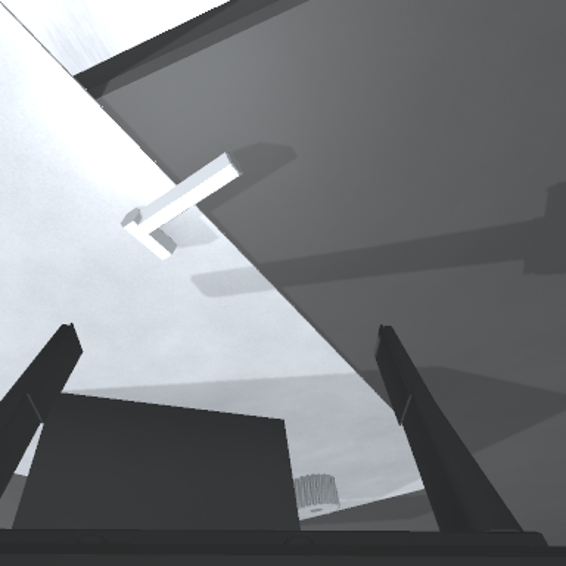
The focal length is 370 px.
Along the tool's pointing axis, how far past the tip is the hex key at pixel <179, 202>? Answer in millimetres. about 8 mm
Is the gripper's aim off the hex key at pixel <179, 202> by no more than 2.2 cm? no
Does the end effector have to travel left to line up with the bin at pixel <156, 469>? yes
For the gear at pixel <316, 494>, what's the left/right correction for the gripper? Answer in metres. 0.059 m to the right
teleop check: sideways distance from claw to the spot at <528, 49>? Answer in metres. 0.077 m to the right
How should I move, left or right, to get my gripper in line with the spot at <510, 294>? right
